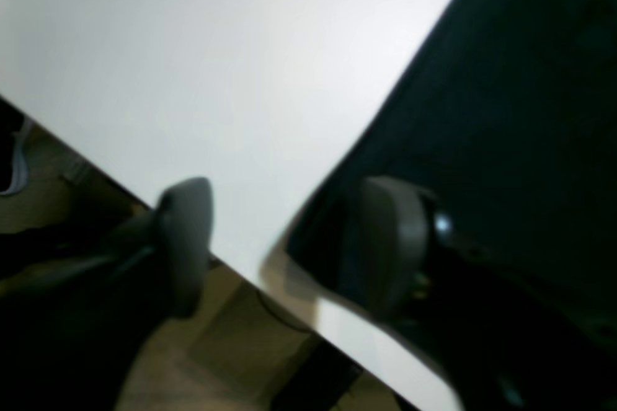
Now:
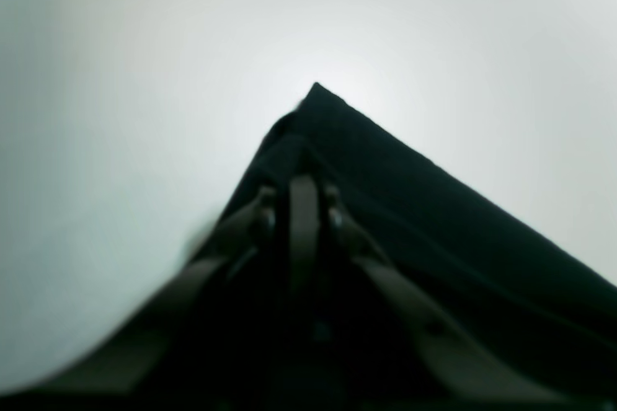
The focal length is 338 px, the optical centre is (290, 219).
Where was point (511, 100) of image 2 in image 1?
out of view
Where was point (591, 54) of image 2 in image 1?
out of view
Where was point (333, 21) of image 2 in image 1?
out of view
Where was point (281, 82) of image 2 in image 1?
out of view
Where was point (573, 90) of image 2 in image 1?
out of view
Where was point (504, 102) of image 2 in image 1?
out of view
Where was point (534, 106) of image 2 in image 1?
out of view
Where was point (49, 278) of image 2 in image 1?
[247, 97]
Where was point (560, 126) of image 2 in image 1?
out of view
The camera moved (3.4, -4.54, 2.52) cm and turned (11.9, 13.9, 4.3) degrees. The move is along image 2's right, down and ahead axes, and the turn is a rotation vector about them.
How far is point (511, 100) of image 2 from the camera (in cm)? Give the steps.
Same point in image 1: out of view, so can't triangulate
Depth by eye ≈ 19.9 cm
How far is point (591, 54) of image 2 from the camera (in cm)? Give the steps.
Same point in image 1: out of view, so can't triangulate
Depth by eye ≈ 22.1 cm
